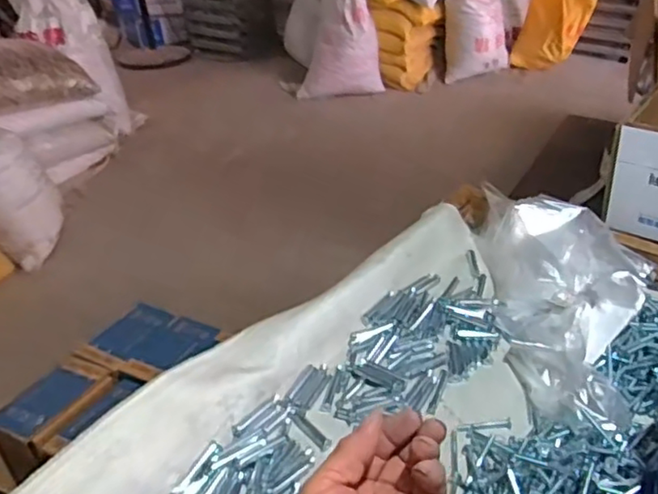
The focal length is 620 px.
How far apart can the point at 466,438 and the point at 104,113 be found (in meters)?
2.427

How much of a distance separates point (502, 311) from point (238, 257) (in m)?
1.643

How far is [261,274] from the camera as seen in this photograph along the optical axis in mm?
2304

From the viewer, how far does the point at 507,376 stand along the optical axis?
0.686 meters

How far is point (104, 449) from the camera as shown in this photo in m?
0.556

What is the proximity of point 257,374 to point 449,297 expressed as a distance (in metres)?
0.269

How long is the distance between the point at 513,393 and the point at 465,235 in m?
0.288

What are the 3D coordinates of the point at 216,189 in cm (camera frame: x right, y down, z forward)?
(-42.3, -22.2, 249.3)

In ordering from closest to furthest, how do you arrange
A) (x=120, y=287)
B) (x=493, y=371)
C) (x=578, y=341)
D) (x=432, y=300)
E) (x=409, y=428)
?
(x=409, y=428), (x=578, y=341), (x=493, y=371), (x=432, y=300), (x=120, y=287)

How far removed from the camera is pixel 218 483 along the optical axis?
588 mm

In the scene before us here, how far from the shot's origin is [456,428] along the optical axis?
63.1cm

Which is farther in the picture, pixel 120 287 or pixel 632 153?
pixel 120 287

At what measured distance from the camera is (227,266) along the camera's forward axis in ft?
7.546

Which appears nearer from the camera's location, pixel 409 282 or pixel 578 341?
pixel 578 341

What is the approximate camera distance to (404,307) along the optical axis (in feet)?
2.531

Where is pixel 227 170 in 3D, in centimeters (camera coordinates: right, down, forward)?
(-40.0, -31.2, 261.4)

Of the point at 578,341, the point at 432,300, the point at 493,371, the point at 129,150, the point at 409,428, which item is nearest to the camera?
the point at 409,428

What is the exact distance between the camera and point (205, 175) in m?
2.558

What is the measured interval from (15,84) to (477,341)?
84.44 inches

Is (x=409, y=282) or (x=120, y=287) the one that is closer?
(x=409, y=282)

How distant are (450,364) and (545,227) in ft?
0.834

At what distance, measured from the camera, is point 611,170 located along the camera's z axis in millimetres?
839

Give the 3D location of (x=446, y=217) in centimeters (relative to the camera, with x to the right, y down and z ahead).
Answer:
(17.4, -4.3, 90.3)
